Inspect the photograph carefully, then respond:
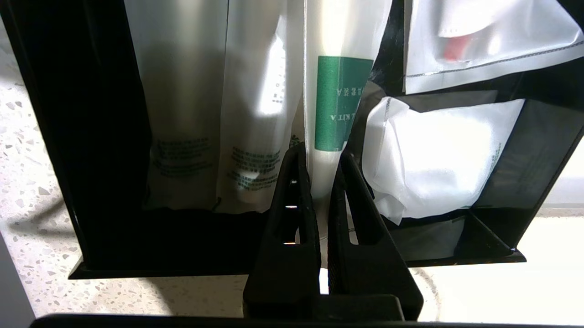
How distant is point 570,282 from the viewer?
25.6cm

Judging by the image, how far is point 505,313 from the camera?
0.26m

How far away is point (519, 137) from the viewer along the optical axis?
0.15m

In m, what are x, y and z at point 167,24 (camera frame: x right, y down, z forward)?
(-0.045, -0.052, 0.106)

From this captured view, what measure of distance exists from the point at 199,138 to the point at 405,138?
92 mm

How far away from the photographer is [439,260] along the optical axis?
0.14 m

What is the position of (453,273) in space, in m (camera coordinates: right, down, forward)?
(0.124, 0.081, 0.226)

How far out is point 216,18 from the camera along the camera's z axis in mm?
108

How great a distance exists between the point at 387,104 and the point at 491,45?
0.05 metres

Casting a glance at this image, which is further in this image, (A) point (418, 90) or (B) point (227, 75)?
(A) point (418, 90)

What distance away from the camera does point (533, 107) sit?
5.52 inches

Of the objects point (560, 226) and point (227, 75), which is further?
point (560, 226)

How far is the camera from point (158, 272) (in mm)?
123

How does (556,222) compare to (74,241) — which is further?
(556,222)

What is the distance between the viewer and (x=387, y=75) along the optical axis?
13.6 centimetres

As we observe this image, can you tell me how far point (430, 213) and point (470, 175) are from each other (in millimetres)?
28

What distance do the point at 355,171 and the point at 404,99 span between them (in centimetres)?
5.4
